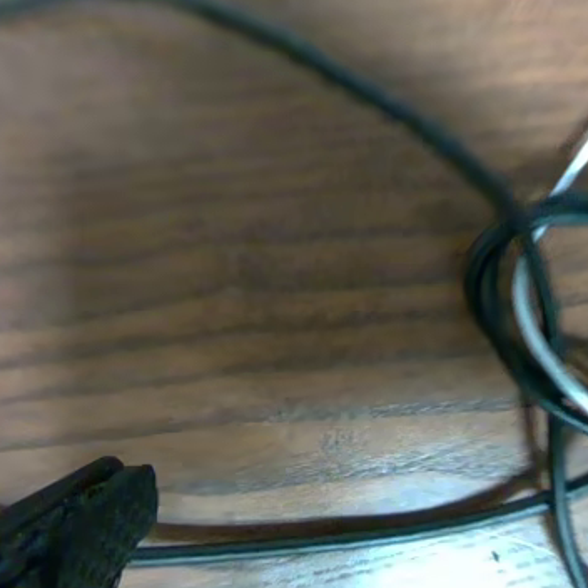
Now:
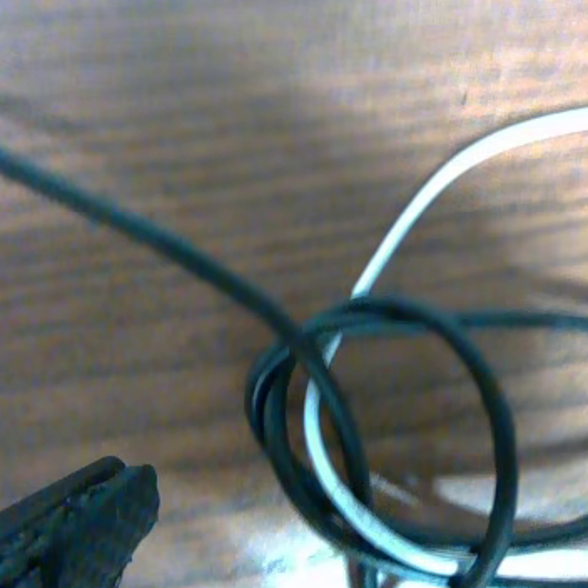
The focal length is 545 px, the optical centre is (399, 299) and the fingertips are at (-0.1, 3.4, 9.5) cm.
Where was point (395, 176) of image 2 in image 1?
out of view
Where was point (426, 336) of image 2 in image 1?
out of view
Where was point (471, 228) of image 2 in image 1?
out of view
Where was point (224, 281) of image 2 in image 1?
[457, 160]
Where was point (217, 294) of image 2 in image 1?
[448, 172]
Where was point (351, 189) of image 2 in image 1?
[555, 85]
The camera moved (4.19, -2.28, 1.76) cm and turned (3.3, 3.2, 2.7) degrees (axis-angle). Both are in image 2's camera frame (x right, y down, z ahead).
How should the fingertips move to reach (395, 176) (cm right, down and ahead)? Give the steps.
In image 1: out of view, so can't triangulate
Depth: about 13.2 cm
Right of the camera = (x - centre x) * depth / focal length = (395 - 399) * 13.2 / 545 = -0.1 cm
Down from the camera = (y - centre y) * depth / focal length = (176 - 299) * 13.2 / 545 = -3.0 cm
Offset = (right, down, depth) - fingertips = (-0.1, -3.0, 13.2) - (-0.1, 3.4, 9.5) = (0.0, -6.4, 3.7) cm
Is that point where the fingertips would close? no
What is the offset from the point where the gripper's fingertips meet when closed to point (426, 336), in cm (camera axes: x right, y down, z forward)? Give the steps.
In image 1: out of view, so can't triangulate
Depth: about 12.9 cm
Right of the camera = (x - centre x) * depth / focal length = (426 - 399) * 12.9 / 545 = 0.6 cm
Down from the camera = (y - centre y) * depth / focal length = (336 - 299) * 12.9 / 545 = 0.9 cm
Offset = (right, down, depth) - fingertips = (0.6, 0.9, 12.9) - (-0.1, 3.4, 9.5) = (0.7, -2.5, 3.4) cm
Is that point where the fingertips would close? no
